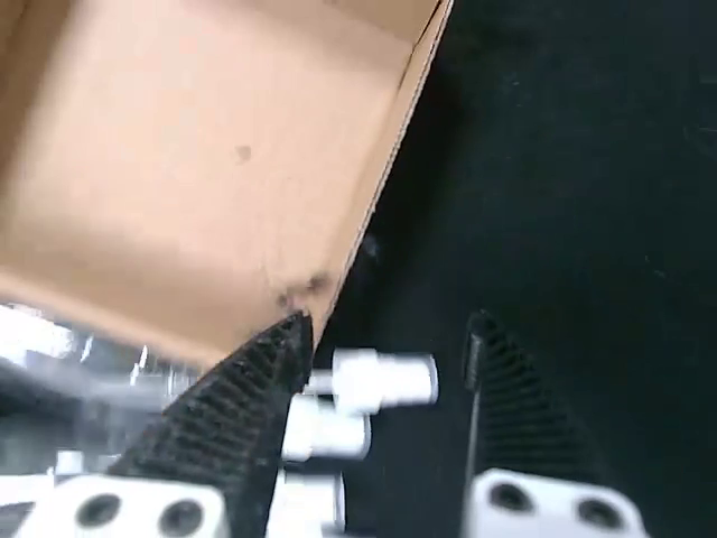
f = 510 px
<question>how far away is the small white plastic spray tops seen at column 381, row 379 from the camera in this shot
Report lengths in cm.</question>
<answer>21.6</answer>
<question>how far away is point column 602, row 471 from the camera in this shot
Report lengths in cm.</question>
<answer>8.2</answer>
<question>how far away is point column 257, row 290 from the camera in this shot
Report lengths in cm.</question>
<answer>21.0</answer>
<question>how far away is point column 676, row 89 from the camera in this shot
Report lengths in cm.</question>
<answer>22.1</answer>
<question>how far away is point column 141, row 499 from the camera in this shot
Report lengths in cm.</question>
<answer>7.5</answer>
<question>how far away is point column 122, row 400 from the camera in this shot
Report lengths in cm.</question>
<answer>20.6</answer>
